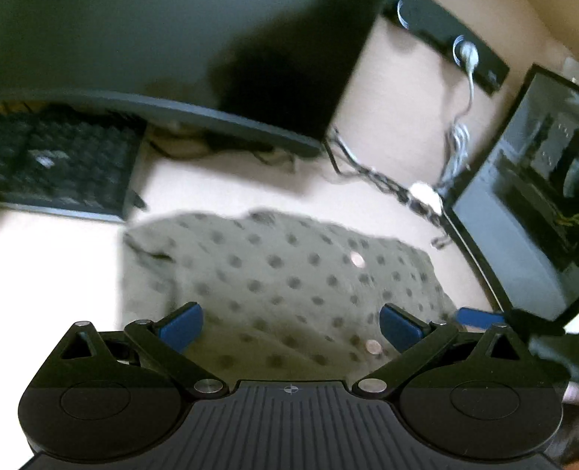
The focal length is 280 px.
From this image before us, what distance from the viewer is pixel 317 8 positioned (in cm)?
18.4

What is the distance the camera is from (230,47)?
199 millimetres

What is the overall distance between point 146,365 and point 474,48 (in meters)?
0.557

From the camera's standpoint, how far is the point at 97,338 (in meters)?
0.072

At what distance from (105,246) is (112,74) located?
162 millimetres

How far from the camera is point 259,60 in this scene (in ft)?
0.688

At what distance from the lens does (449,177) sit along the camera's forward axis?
52.9 cm

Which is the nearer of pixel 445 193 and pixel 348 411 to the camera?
pixel 348 411

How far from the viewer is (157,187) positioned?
28.7 centimetres

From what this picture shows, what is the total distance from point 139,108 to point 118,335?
22.1 cm

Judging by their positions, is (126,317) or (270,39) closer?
(126,317)

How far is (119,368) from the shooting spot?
2.32 inches

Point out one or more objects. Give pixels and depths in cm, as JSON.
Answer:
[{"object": "big black monitor", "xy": [158, 60], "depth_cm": 19.3}]

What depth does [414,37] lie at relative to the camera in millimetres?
351

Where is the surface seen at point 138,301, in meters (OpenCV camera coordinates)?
(-0.108, 0.047, 0.175)

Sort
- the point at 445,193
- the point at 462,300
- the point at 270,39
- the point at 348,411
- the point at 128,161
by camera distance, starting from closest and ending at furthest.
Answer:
the point at 348,411
the point at 270,39
the point at 128,161
the point at 462,300
the point at 445,193

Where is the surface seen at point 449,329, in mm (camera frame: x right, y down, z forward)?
(55, 33, 82)

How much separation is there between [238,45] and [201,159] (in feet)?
0.610
